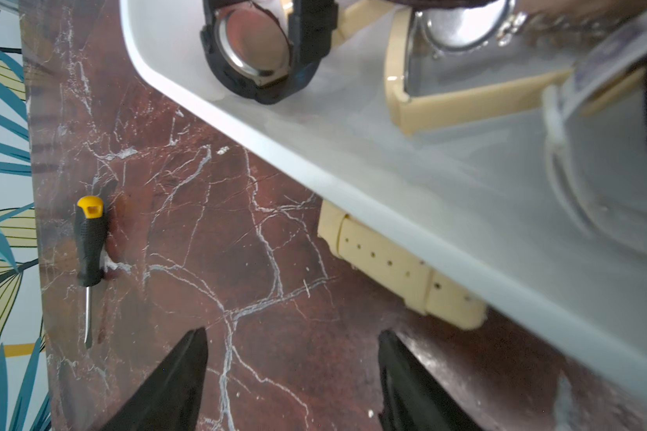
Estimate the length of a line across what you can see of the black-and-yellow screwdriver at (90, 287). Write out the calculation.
True span ≈ 16.1 cm
Edge pixels: (90, 195), (90, 345)
Span in the image = 345 - 195 = 150 px
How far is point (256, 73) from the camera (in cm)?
12.6
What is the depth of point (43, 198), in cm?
38.4
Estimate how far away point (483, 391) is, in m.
0.102
